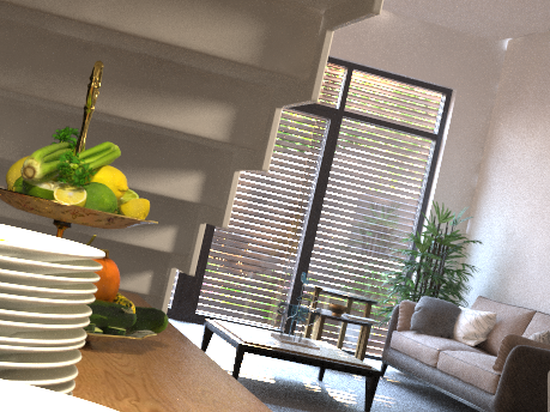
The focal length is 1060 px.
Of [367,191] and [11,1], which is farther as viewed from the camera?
[367,191]

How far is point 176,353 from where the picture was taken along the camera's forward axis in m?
1.69

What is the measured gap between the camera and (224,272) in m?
10.6

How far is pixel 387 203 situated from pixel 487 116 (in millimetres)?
1373

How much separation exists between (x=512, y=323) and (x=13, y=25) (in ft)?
23.2

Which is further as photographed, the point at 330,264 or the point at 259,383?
the point at 330,264

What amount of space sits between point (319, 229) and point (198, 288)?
1396mm

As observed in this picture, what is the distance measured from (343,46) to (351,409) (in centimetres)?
445

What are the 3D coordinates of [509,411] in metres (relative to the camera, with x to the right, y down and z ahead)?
(1.65, 1.44, 7.61)

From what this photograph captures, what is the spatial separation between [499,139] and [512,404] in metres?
3.93

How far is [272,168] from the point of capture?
10.7 metres

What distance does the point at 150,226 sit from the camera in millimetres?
3306

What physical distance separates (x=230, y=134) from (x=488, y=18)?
757cm

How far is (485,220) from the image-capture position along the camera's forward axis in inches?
425

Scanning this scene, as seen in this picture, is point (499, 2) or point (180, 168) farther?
point (499, 2)

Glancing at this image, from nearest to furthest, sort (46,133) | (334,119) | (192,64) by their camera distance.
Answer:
(192,64), (46,133), (334,119)

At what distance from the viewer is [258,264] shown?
35.2 ft

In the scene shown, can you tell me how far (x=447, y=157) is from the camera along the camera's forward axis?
11050mm

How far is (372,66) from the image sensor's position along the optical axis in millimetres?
10801

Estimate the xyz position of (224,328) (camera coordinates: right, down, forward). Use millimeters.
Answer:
(-374, 905, 7845)

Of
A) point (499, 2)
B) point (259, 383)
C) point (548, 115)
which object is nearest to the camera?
point (259, 383)

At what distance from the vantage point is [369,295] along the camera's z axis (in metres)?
11.1

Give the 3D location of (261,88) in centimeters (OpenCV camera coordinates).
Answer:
(-4, -31, 278)
